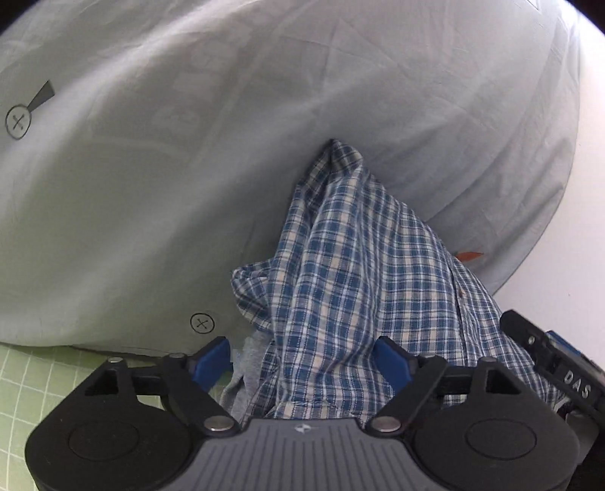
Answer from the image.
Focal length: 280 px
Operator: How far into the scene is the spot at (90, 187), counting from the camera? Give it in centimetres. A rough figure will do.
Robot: 14 centimetres
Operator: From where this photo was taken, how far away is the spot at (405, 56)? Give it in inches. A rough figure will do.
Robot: 5 inches
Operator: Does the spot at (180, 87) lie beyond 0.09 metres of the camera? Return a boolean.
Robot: true
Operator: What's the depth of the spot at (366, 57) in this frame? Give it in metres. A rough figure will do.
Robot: 0.13 metres
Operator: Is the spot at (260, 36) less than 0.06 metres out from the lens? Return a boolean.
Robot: false
